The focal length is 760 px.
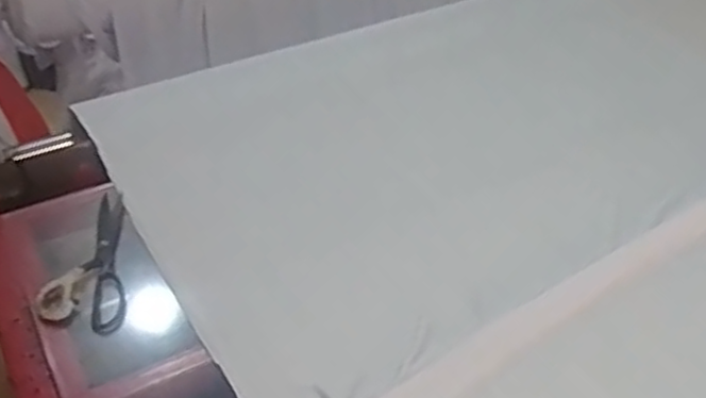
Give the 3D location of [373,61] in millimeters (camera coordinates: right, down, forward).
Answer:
(34, -223, 1225)

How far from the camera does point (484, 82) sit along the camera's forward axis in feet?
3.94

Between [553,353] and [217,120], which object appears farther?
[217,120]

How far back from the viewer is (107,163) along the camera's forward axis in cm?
112.5

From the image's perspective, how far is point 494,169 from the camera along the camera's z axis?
1083 mm

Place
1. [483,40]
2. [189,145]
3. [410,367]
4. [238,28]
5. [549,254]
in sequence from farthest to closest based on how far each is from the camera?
1. [238,28]
2. [483,40]
3. [189,145]
4. [549,254]
5. [410,367]

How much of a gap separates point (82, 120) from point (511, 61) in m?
0.71

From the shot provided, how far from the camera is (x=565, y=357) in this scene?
88.0 centimetres

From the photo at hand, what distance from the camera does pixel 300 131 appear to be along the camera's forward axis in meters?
1.16

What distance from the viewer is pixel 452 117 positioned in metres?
1.14

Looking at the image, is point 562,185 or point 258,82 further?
point 258,82

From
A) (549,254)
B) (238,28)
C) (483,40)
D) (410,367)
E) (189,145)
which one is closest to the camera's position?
(410,367)

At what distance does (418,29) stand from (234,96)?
1.119ft

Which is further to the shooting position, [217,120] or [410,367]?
[217,120]

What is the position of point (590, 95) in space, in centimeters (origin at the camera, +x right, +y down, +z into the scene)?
(39.5, -17.2, 125.5)

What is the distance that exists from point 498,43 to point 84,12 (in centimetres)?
85.2

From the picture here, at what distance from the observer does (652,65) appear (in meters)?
1.37

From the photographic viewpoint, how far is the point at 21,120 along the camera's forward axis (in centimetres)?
168.0

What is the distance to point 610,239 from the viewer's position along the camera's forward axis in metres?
1.00

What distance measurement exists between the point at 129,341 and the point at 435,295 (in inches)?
15.24

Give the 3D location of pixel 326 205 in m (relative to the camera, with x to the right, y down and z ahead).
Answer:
(-0.037, 0.010, 1.080)

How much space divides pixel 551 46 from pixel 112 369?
35.90 inches

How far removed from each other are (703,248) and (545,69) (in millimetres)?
407
